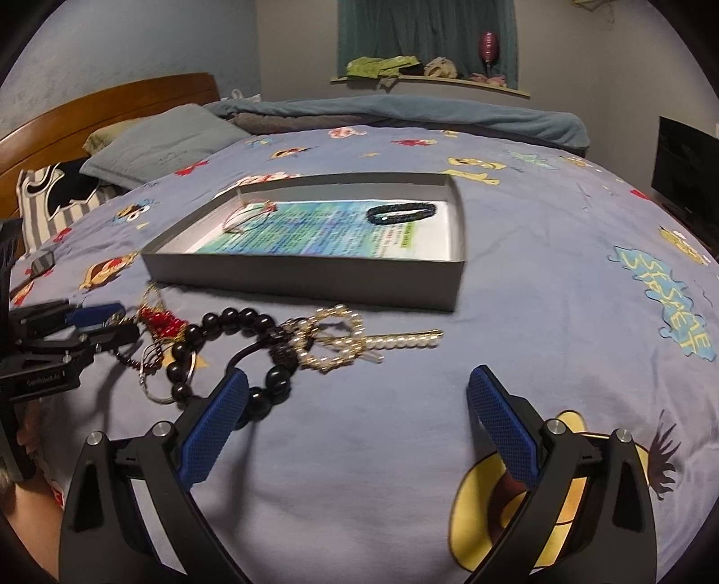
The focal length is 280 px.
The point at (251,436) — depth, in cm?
Approx. 11.5cm
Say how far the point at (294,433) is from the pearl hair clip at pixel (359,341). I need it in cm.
Approx. 5.8cm
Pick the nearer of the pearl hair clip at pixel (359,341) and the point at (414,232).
The pearl hair clip at pixel (359,341)
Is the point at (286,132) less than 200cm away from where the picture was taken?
Yes
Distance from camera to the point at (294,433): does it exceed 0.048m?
Yes
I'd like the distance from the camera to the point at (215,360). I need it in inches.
Approx. 6.0in
